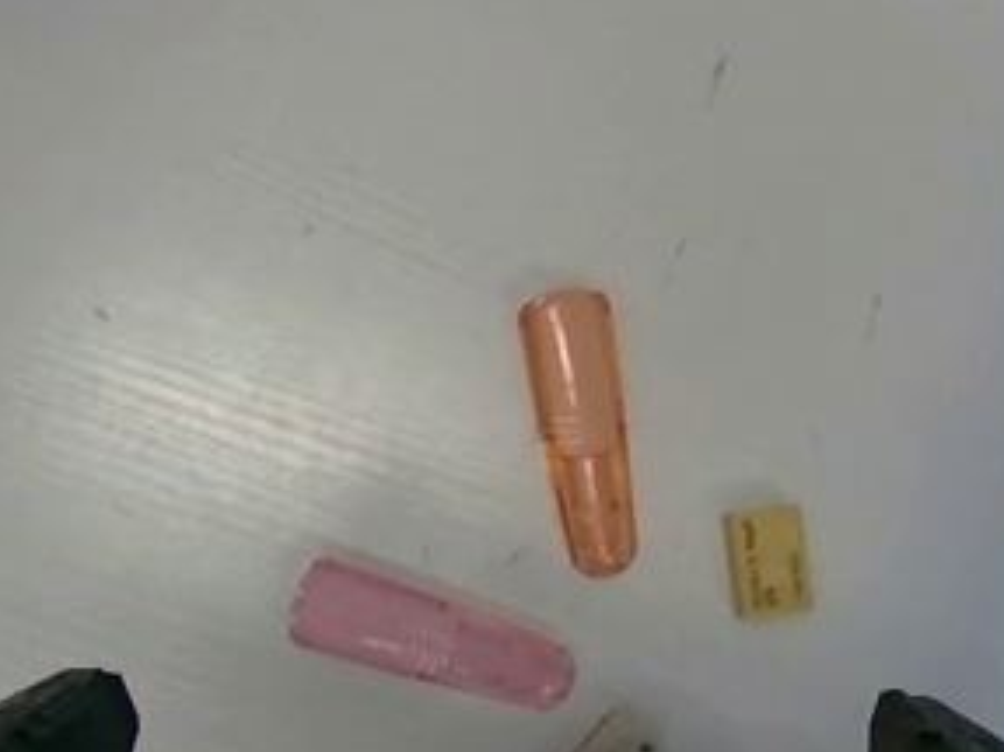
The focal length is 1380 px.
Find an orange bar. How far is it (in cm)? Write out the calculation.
Position in the image: (571, 355)
Endpoints: (561, 290), (611, 576)
Size in the image = √((611 - 561)² + (576 - 290)²) = 290 px
Actual size ≈ 8.5 cm
Distance from the camera = focal length × actual size / size in the image = 1380 × 8.5 / 290 = 40.4 cm
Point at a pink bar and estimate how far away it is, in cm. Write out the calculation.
Position in the image: (362, 617)
Endpoints: (295, 594), (570, 686)
Size in the image = √((570 - 295)² + (686 - 594)²) = 290 px
Actual size ≈ 8.5 cm
Distance from the camera = focal length × actual size / size in the image = 1380 × 8.5 / 290 = 40.4 cm
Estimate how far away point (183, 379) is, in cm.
40.1
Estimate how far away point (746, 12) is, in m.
0.418
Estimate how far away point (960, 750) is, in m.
0.121
